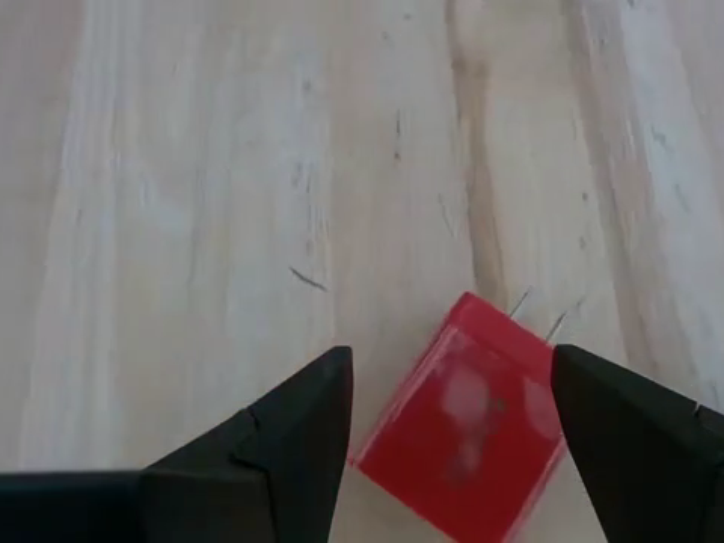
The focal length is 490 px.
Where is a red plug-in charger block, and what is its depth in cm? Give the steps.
Location: (469, 423)
Endpoints: (420, 516), (539, 338)
Apparent span = √((539 − 420)² + (516 − 338)²) = 214 px
Actual span ≈ 5.4 cm
Distance from the camera = focal length × actual span ÷ apparent span = 490 × 5.4 ÷ 214 = 12.4 cm
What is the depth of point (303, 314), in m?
0.156
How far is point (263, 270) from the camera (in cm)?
16.0
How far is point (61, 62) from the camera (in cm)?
17.7
